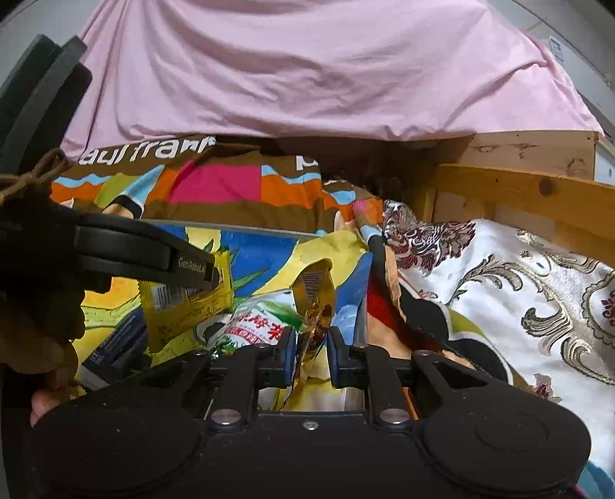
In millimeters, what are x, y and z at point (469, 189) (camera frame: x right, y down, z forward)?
(260, -125, 411)

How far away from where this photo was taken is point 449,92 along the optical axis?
41.8 cm

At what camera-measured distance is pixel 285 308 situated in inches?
9.04

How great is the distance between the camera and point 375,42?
0.418 meters

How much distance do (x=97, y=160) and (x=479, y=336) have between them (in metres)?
0.685

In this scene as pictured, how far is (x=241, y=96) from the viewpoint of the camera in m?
0.503

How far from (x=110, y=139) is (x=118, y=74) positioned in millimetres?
254

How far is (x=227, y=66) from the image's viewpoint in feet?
1.659

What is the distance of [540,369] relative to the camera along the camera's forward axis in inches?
4.97

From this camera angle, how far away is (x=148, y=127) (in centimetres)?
50.8

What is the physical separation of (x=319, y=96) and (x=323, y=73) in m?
0.047

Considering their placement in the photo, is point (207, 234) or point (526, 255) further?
point (207, 234)

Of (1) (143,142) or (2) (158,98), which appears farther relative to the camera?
(2) (158,98)

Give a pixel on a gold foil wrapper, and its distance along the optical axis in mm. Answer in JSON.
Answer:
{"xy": [313, 307], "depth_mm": 142}

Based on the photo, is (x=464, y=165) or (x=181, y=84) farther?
(x=181, y=84)

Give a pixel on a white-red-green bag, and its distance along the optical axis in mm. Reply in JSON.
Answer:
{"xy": [257, 326], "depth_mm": 202}

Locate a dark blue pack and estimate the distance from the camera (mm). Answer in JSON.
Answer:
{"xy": [115, 345], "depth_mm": 193}

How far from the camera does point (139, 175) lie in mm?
421

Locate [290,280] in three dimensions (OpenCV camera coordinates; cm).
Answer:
(-2.2, 1.6, 29.9)

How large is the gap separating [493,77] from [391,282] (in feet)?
1.597
